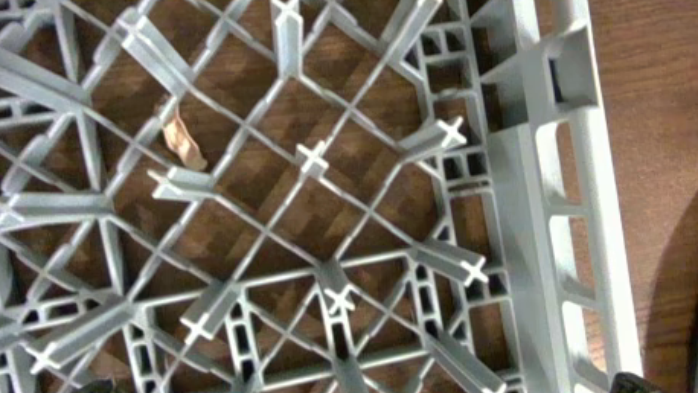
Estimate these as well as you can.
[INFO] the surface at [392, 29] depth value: 9.3 inches
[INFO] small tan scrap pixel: [186, 139]
